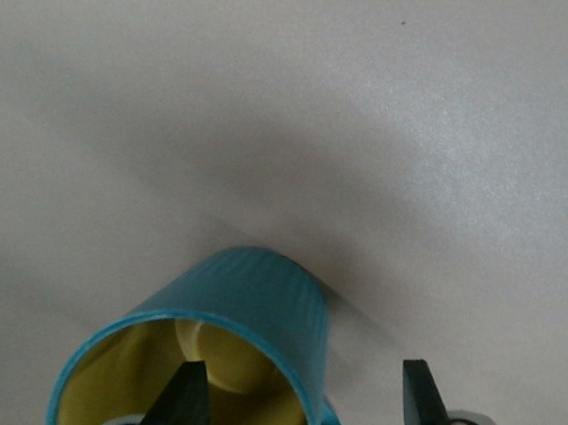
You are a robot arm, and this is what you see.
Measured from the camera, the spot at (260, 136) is 22.5 cm away.
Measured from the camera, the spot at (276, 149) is 22.4 cm away.
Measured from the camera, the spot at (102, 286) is 24.8 cm away.
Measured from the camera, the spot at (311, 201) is 22.5 cm away.
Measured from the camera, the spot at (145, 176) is 23.6 cm away.
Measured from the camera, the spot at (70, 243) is 24.7 cm away.
